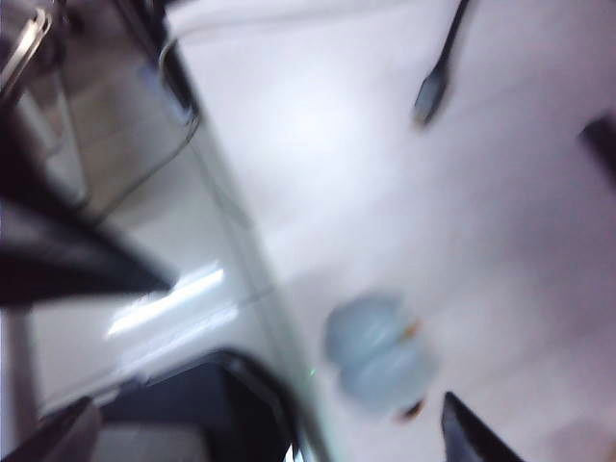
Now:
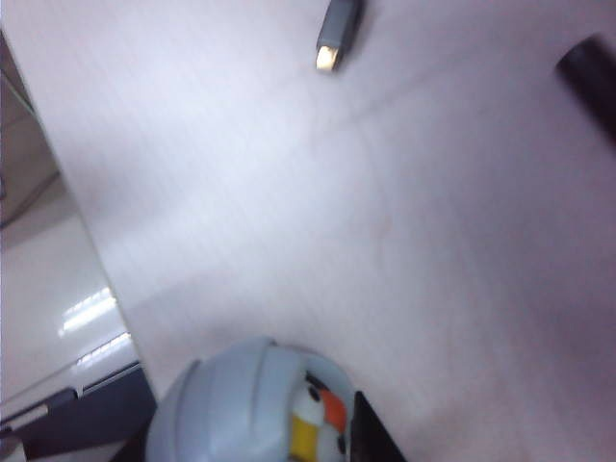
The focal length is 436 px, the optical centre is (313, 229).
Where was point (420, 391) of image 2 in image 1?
[474, 343]
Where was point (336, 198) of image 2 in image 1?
[421, 215]
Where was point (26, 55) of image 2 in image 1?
[211, 108]
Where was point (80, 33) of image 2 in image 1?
[248, 95]
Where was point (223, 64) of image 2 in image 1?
[346, 121]
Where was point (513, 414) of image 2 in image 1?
[536, 362]
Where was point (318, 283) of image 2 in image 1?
[407, 270]
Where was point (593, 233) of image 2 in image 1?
[597, 249]
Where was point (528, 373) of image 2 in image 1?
[548, 337]
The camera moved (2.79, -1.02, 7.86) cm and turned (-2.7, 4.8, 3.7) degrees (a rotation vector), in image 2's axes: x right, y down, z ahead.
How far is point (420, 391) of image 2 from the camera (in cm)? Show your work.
Same point in image 1: (474, 343)
Lens distortion: small
With the camera's turn undone = (474, 343) rotated by (2.7, -4.8, -3.7) degrees = (438, 310)
Parallax in y = 310 − 391 = -81 px
Pixels from centre = 310 − 229 = 81 px
Depth = (focal length × move down − pixels from centre × move ahead) ÷ parallax = (436 × (-1.02) − 81 × 7.86) ÷ (-81) = (-444.72 − 636.66) ÷ (-81) = -1081.38 ÷ (-81) = 13.4 cm
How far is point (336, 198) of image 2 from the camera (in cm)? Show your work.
Same point in image 1: (421, 215)
Lens distortion: small
With the camera's turn undone = (421, 215) rotated by (2.7, -4.8, -3.7) degrees = (381, 189)
Parallax in x = 381 − 336 = 45 px
Pixels from centre = 381 − 313 = 68 px
Depth = (focal length × move right − pixels from centre × move ahead) ÷ parallax = (436 × 2.79 − 68 × 7.86) ÷ 45 = (1216.44 − 534.48) ÷ 45 = 681.96 ÷ 45 = 15.2 cm
